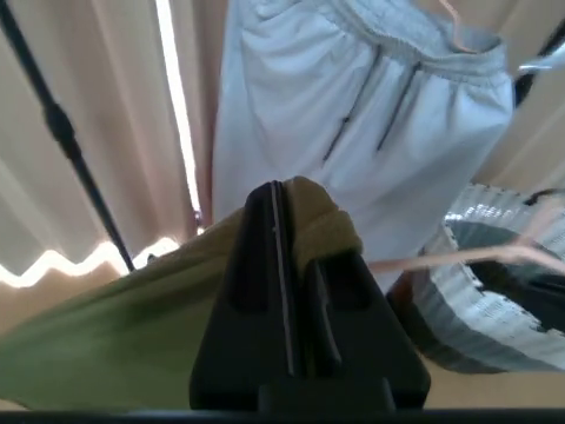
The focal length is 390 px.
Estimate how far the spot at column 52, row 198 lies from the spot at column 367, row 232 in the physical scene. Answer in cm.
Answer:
Around 79.1 cm.
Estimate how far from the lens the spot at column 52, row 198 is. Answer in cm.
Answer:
Around 97.8 cm.
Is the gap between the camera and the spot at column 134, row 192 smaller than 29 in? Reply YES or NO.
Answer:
NO.
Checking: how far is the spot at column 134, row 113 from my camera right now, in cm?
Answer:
Around 83.5 cm.
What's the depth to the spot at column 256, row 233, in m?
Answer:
Around 0.104 m.
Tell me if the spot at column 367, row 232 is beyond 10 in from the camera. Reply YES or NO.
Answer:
YES.
